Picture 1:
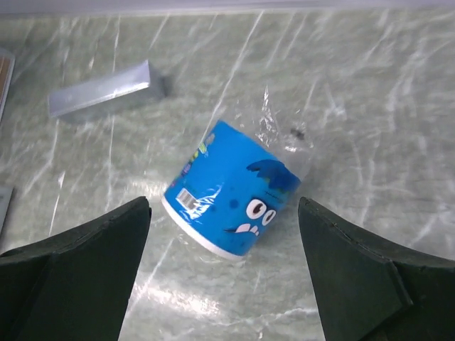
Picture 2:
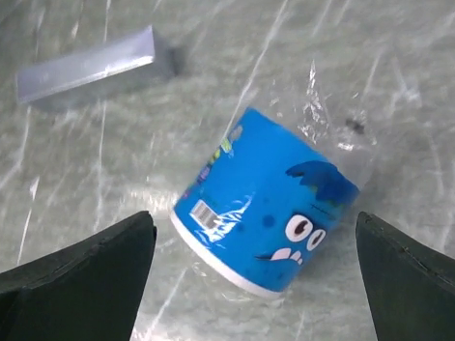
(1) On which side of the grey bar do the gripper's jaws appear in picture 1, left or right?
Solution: Right
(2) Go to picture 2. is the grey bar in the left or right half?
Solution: Left
